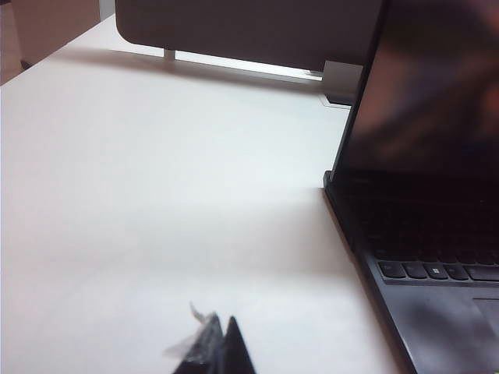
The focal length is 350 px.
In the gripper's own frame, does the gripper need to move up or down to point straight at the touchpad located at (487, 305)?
Down.
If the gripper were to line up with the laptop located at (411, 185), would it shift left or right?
Right.
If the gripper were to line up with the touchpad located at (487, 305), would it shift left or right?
Right.
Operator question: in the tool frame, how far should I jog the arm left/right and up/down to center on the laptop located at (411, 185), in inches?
7.1 in right, then 4.4 in down.
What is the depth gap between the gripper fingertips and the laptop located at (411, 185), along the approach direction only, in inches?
Around 11.3 in.
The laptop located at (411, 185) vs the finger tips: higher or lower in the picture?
Higher.
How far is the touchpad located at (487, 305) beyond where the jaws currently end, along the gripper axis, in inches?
Around 5.2 in.
